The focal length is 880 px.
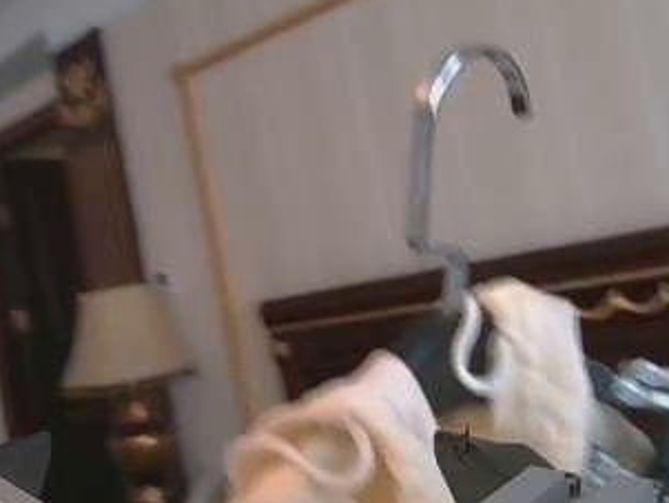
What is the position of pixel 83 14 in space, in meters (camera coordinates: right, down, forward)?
(-0.914, -0.867, 3.087)

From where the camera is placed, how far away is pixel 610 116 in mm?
2040

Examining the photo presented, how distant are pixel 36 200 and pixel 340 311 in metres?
1.995

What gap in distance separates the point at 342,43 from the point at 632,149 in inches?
32.57

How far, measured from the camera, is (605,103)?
203.9cm

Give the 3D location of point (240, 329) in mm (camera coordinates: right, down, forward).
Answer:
(-302, 247, 2771)

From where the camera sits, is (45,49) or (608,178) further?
(45,49)

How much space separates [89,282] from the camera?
3185mm

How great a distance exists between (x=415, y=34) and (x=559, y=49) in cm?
38.1

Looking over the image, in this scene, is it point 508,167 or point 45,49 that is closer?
point 508,167

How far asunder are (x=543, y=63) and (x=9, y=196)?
8.442ft

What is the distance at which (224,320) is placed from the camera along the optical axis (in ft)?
9.219

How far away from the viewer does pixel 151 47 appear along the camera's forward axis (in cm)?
288.9

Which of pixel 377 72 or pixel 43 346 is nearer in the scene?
pixel 377 72

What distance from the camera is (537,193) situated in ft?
7.070

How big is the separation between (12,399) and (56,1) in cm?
171.6

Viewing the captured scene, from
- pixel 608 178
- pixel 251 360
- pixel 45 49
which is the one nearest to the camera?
pixel 608 178

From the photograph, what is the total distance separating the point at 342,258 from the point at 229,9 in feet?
2.790

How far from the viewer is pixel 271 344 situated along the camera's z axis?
8.525ft

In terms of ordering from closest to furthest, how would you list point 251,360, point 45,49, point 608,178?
point 608,178 → point 251,360 → point 45,49

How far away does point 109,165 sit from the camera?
3.052m

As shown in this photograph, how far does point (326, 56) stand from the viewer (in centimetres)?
247.1

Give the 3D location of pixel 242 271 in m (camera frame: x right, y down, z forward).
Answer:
(-0.292, 0.063, 2.742)
